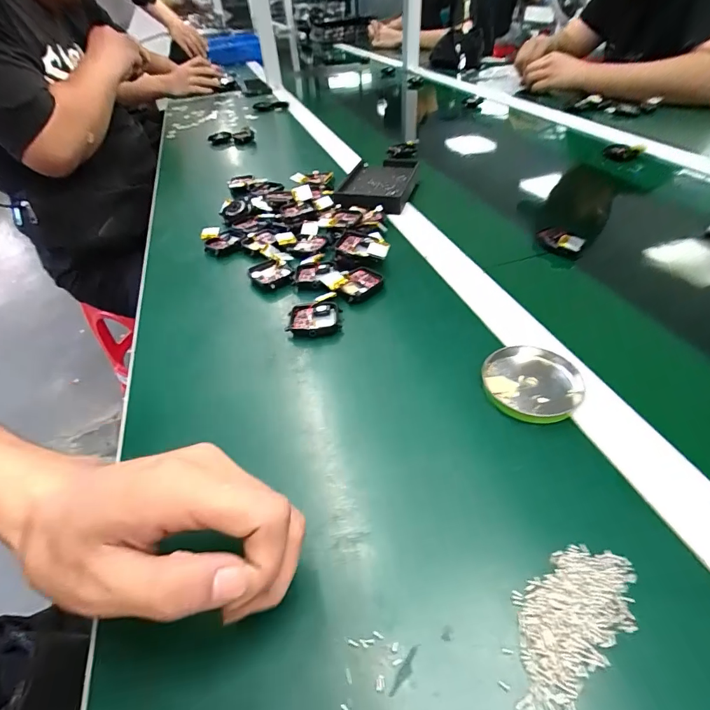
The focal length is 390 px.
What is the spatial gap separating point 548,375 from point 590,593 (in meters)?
0.14

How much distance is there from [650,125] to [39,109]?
109.2 centimetres

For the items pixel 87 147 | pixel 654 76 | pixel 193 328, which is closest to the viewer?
pixel 193 328

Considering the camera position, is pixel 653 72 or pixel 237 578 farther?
pixel 653 72

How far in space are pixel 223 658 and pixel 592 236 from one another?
4.579ft

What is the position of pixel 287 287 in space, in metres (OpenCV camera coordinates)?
(-0.068, -0.069, 0.400)

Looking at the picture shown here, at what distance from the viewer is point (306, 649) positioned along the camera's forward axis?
0.660ft

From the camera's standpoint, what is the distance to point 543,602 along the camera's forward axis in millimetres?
188

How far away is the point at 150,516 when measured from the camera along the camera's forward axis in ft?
0.48

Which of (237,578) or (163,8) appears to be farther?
(163,8)

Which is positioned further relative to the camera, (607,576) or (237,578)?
(607,576)

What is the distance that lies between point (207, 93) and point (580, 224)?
114.5cm

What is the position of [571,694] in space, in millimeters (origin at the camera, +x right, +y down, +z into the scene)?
(91, 142, 166)

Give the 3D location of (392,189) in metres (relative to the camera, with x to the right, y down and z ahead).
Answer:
(0.050, -0.222, 0.530)

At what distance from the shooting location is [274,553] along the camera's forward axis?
152 millimetres

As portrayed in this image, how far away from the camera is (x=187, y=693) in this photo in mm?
184

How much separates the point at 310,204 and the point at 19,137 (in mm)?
519

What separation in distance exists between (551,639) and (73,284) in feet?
3.46

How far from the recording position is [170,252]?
1.597 feet

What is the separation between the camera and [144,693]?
0.591 feet

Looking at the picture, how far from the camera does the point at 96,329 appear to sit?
109.5 cm

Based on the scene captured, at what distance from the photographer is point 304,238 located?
18.07 inches

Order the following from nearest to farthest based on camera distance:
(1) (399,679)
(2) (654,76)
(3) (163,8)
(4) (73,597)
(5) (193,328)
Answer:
(4) (73,597)
(1) (399,679)
(5) (193,328)
(2) (654,76)
(3) (163,8)
